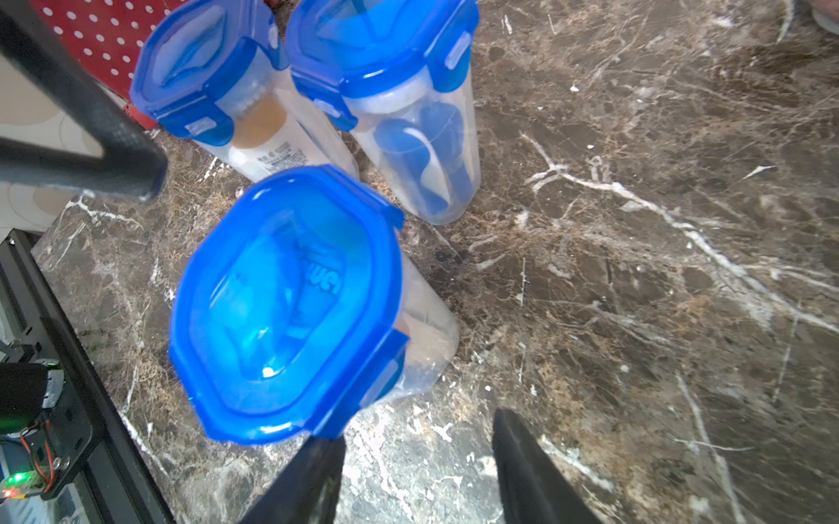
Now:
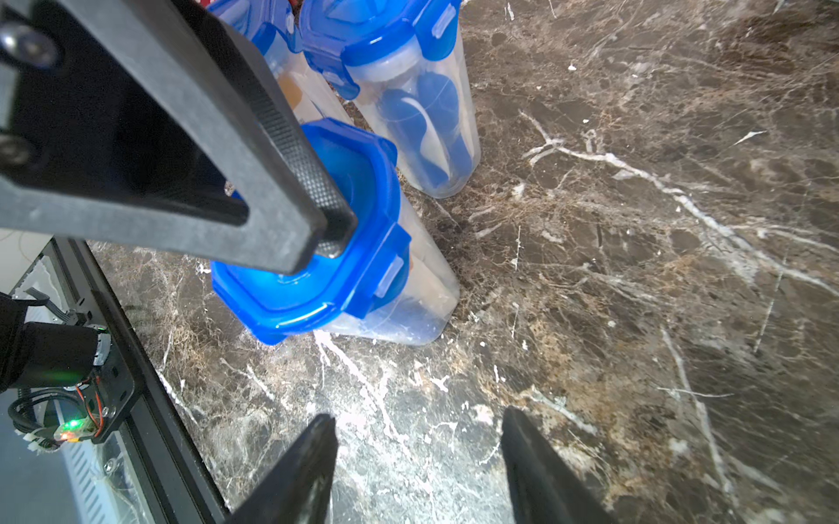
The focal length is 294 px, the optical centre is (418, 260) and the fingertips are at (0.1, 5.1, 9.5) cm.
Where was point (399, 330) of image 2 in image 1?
[395, 392]
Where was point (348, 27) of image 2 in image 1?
[345, 51]
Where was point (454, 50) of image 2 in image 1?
[465, 80]
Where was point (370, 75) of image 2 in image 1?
[371, 107]
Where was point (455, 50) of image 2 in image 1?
[466, 79]
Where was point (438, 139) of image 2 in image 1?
[440, 169]
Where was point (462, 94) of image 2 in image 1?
[466, 121]
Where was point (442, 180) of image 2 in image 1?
[442, 208]
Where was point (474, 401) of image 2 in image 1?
[480, 453]
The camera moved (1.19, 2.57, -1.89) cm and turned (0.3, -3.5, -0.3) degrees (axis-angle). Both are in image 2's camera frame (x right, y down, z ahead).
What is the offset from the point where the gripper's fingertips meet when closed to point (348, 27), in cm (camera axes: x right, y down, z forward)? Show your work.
Same point in image 1: (345, 51)
Lens distortion: small, but non-square pixels can throw off triangulation
Estimated depth: about 14.3 cm
Right of the camera: about -3.4 cm
Down from the camera: about -10.6 cm
Offset = (right, down, depth) - fingertips = (-3.4, -10.6, 14.3) - (0.1, 5.1, 9.5) = (-3.5, -15.7, 4.8) cm
Between the fingers? no
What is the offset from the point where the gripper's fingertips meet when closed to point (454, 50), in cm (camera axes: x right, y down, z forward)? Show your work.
Same point in image 1: (465, 80)
Lens distortion: small
Without the rotation = (465, 80) rotated by (-0.3, 3.5, 0.3) degrees = (484, 80)
Shift in x = 484 - 454 = 30 px
Pixels from centre = 484 - 418 = 66 px
Depth = (focal length * move right - pixels from centre * move ahead) / shift = (294 * 1.19 - 66 * (-1.89)) / 30 = (349.86 - (-124.74)) / 30 = 474.6 / 30 = 15.8 cm
Right of the camera: about 2.0 cm
Down from the camera: about -10.5 cm
Offset = (right, down, depth) - fingertips = (2.0, -10.5, 15.8) - (0.1, 5.1, 9.5) = (1.9, -15.6, 6.3) cm
Between the fingers? no
